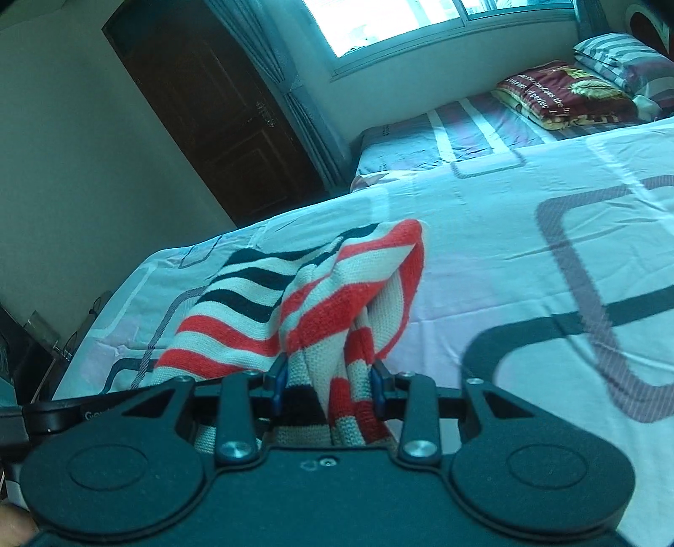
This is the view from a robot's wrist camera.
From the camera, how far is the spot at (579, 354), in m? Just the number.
0.17
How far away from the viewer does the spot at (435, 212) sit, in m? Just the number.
0.36
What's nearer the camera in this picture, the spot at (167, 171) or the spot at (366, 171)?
spot at (366, 171)
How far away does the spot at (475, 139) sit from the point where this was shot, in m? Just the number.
1.05
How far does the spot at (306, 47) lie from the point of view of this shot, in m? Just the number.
1.39
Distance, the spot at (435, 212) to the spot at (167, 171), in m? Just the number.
2.10
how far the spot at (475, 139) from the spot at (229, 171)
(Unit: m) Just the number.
1.67
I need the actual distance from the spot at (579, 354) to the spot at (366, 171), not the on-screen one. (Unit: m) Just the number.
1.20
